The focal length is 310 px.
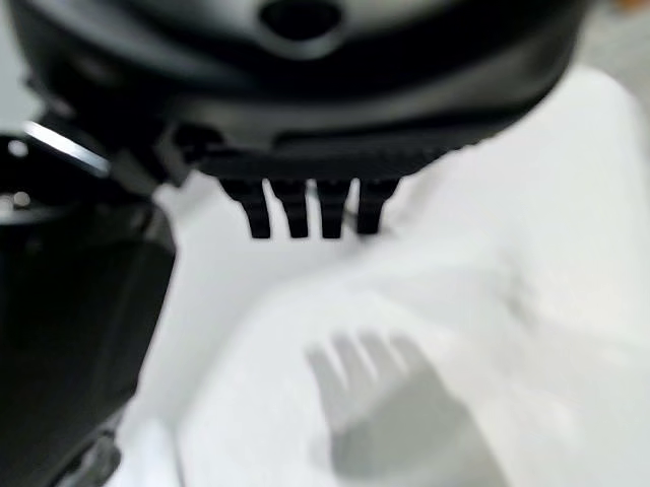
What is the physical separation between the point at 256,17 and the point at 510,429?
8.31 inches

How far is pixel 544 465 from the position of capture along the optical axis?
173 mm

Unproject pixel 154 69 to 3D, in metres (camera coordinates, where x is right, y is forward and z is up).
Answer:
(-0.025, 0.046, 0.028)

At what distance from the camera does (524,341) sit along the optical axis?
23.1 centimetres

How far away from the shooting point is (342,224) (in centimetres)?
12.5

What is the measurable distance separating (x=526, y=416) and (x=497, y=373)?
2.6 cm

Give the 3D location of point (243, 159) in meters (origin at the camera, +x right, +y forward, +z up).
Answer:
(-0.017, 0.064, 0.020)

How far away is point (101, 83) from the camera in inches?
2.08

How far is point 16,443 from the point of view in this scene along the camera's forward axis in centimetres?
6.0

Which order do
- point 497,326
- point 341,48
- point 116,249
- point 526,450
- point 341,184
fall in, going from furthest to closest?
point 497,326, point 526,450, point 341,184, point 116,249, point 341,48

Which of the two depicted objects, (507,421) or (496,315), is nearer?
(507,421)

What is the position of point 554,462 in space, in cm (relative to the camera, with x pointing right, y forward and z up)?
(13.7, 18.0, -12.4)

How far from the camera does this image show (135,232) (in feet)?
0.230

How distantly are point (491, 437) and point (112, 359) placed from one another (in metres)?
0.178

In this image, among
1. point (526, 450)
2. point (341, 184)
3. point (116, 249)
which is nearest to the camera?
point (116, 249)

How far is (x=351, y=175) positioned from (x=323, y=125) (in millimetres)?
23

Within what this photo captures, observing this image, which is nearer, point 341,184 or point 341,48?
point 341,48

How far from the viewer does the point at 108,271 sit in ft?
0.219

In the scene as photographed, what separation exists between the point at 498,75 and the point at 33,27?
77 mm

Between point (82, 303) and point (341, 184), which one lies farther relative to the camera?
point (341, 184)

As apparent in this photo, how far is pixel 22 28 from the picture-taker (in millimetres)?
51

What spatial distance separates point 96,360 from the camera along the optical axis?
7.3cm

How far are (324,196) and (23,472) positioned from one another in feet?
0.322
